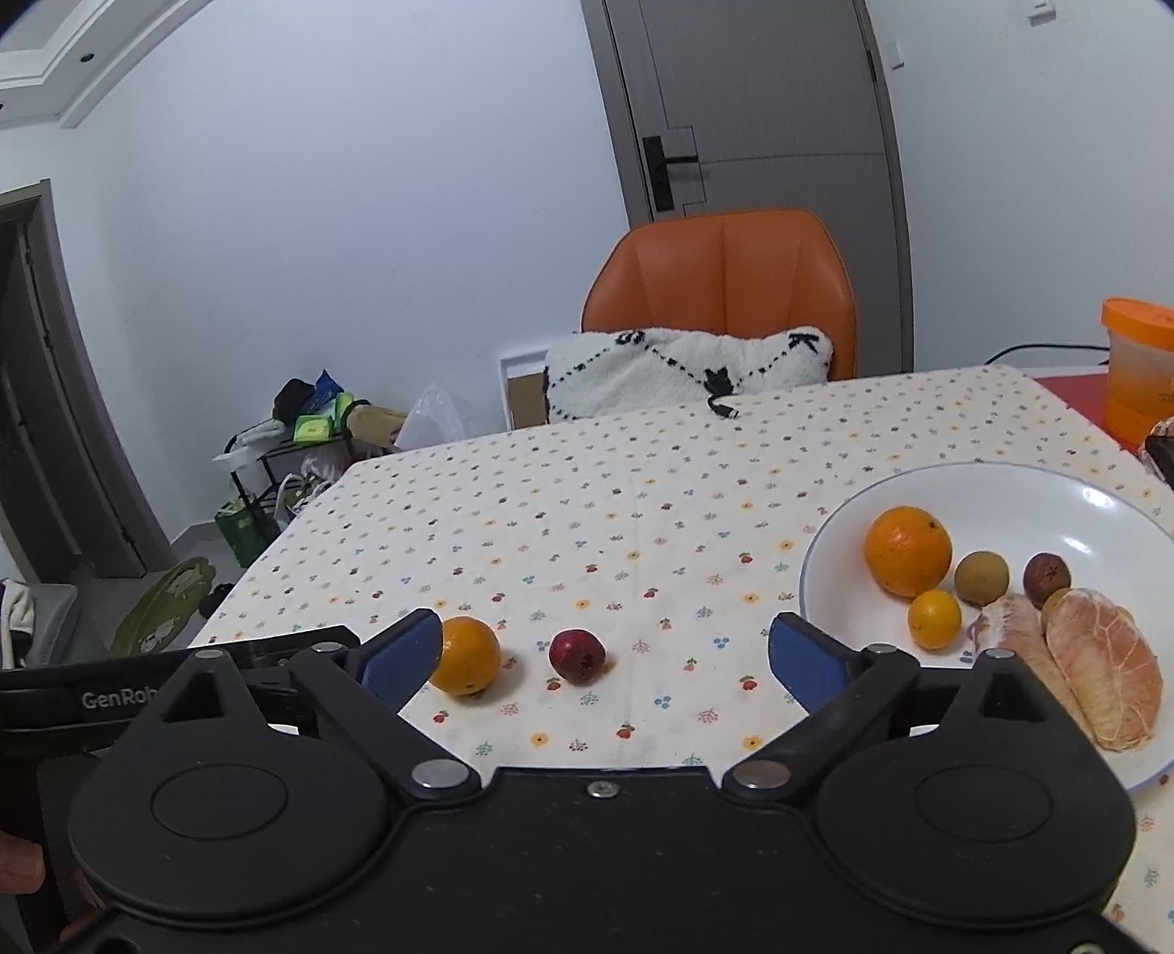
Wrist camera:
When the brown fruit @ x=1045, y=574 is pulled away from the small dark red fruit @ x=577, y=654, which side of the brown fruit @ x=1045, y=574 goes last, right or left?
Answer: left
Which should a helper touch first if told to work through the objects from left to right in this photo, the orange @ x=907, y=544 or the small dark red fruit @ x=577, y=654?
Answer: the small dark red fruit
